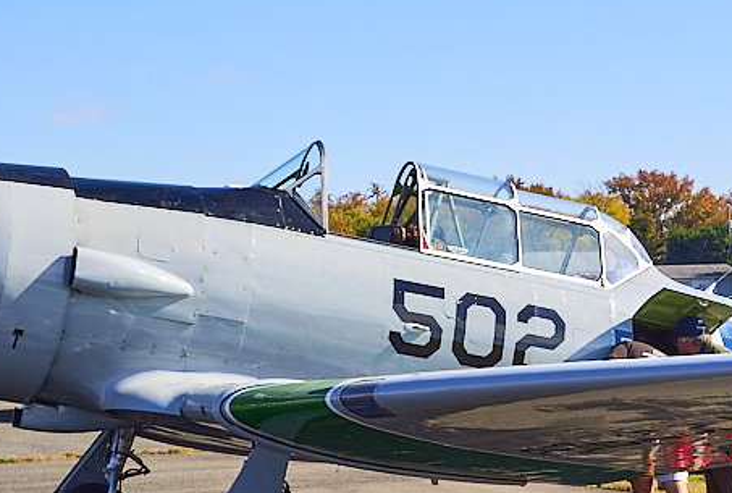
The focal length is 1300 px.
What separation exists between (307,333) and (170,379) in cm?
76

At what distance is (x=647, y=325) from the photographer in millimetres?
7830

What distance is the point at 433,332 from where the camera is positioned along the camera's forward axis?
7.27m

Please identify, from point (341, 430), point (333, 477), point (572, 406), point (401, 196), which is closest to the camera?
point (572, 406)

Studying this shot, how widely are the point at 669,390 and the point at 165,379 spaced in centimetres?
306

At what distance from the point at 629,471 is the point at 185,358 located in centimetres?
248

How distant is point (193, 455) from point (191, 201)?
912 cm

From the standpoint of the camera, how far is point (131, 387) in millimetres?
6899

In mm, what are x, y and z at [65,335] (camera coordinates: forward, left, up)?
(6935, 1536, -464)

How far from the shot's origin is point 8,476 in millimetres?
13933

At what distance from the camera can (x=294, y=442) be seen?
6.43m

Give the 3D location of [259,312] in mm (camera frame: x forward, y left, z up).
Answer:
(7117, 566, -359)

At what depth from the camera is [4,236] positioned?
6.85 metres

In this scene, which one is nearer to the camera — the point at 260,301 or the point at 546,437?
the point at 546,437

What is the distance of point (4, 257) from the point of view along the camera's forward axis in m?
6.83

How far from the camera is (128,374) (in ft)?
23.0

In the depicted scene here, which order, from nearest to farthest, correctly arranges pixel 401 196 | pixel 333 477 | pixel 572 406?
1. pixel 572 406
2. pixel 401 196
3. pixel 333 477

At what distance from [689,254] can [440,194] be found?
58079mm

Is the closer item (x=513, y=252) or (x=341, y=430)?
(x=341, y=430)

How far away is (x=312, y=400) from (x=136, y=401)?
4.29 ft

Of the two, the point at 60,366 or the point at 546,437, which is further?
the point at 60,366

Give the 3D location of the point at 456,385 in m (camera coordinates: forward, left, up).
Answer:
(5.28, -0.37, -0.57)

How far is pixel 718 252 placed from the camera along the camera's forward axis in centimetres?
6440
